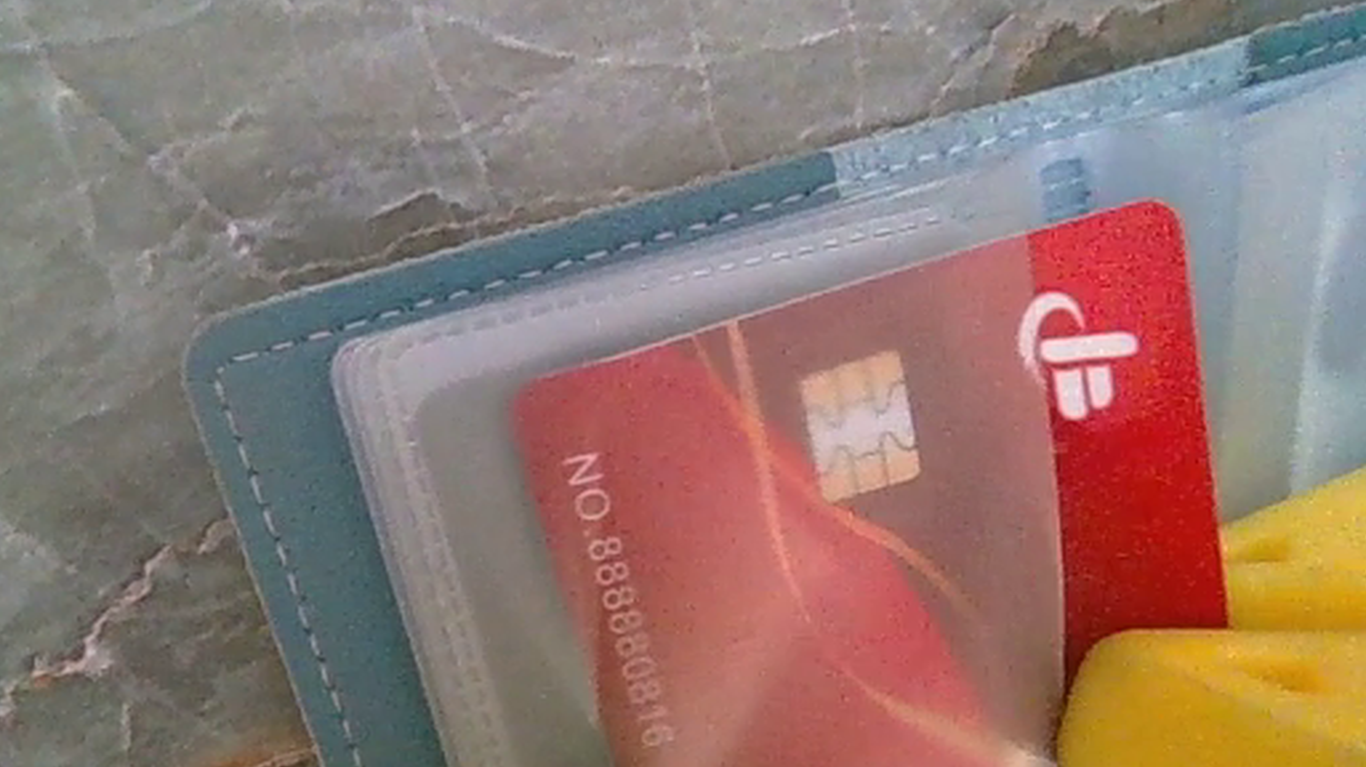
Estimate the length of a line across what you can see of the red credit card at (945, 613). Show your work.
Actual size ≈ 5.4 cm
Edges: (600, 712), (1214, 537)
Size in pixels = √((1214 - 600)² + (712 - 537)²) = 638 px
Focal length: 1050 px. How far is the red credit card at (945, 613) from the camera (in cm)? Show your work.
Depth = focal length × actual size / size in pixels = 1050 × 5.4 / 638 = 8.9 cm
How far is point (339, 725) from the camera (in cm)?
9.5
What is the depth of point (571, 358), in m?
0.087
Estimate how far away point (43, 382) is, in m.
0.087
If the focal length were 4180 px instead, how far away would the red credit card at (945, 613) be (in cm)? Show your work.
Depth = focal length × actual size / size in pixels = 4180 × 5.4 / 638 = 35.4 cm
